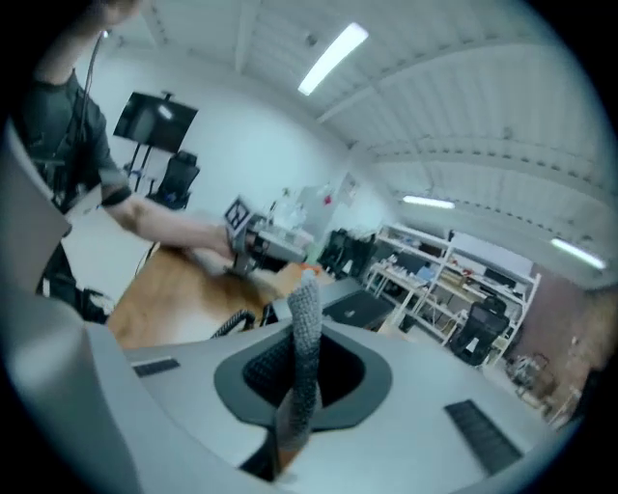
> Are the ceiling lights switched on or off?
The ceiling lights are switched on.
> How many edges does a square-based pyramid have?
Eight edges
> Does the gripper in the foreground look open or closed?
It looks closed, as only a single upright grey textured finger shape can be seen in the middle.
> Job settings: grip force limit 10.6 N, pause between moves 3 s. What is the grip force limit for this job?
The grip force limit is 10.6 N.
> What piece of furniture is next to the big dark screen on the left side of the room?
A black office chair is next to the screen.
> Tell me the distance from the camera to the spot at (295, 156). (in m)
Approximately 2.39 metres
